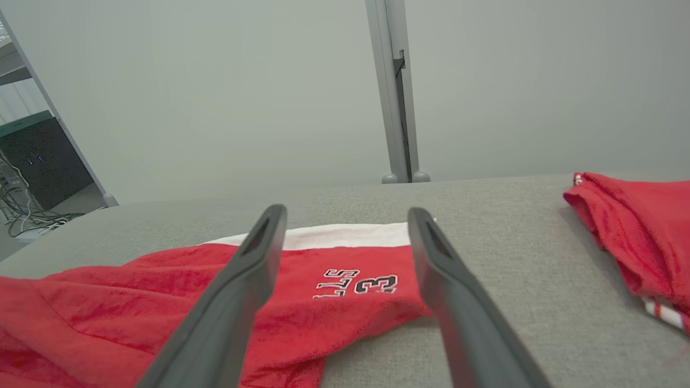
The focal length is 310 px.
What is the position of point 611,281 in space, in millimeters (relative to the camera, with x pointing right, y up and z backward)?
(193, -64, -214)

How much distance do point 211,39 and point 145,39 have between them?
18.6cm

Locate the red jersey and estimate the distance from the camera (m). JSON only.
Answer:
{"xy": [674, 246], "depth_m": 0.190}

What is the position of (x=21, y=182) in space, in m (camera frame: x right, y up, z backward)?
(-1.676, 0.059, -1.559)

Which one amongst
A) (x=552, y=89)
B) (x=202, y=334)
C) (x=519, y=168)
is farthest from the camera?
(x=519, y=168)

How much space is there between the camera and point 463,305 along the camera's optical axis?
0.226ft

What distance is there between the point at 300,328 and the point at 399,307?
0.064 metres

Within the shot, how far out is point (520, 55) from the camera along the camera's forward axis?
0.549 meters

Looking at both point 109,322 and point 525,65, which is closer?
point 109,322

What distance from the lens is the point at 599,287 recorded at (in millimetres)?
212

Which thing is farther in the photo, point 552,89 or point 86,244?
point 552,89

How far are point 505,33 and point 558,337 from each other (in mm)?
537

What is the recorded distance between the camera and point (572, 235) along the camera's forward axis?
0.265 m

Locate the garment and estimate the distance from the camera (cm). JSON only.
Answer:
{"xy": [137, 303], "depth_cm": 22.7}

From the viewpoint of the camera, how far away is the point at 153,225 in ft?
1.511

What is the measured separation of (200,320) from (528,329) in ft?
0.681

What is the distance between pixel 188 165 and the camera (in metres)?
0.903

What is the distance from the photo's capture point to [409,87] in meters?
0.632

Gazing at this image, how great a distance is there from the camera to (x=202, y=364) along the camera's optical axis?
2.28 inches
